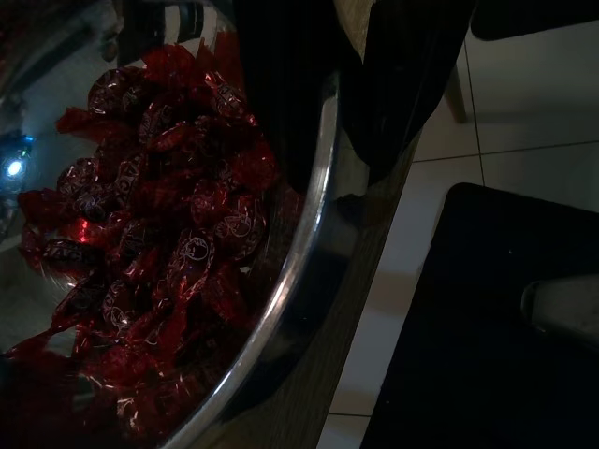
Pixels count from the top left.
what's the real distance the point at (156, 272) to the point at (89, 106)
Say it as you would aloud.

Three inches

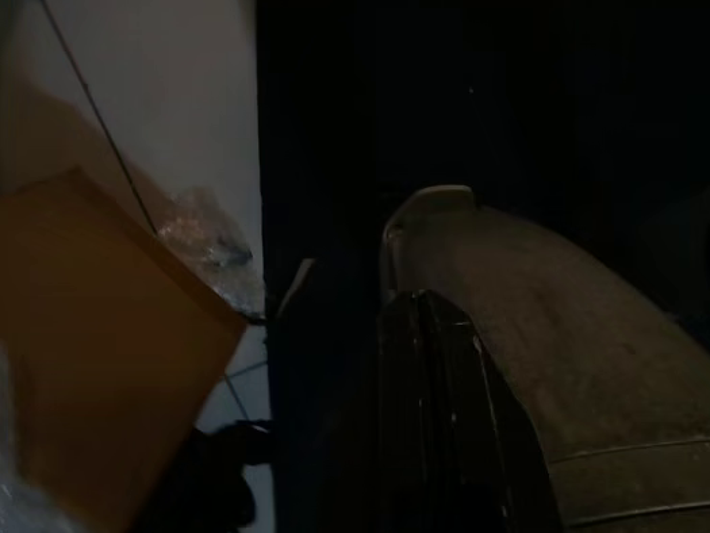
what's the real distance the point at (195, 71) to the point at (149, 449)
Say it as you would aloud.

Fifteen inches

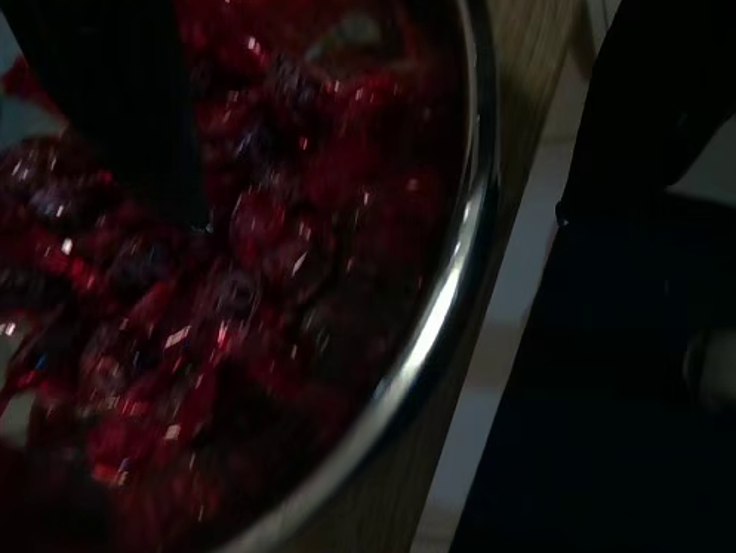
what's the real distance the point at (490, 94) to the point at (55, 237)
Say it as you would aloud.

Five inches

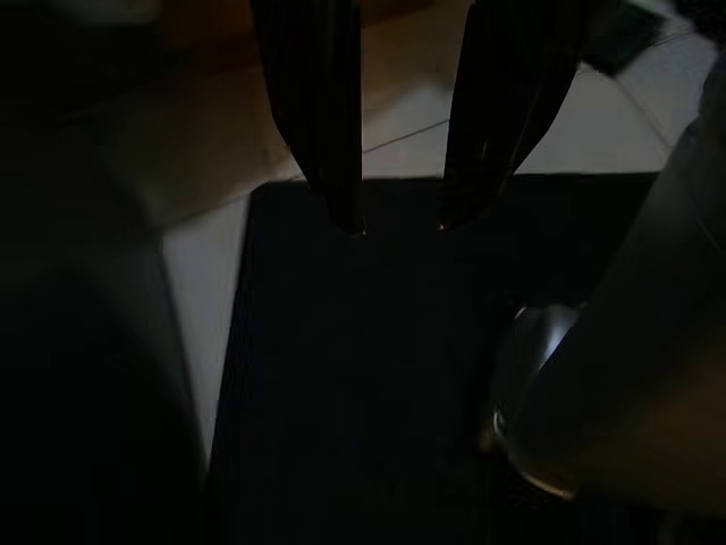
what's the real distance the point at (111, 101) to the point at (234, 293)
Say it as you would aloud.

Twenty inches

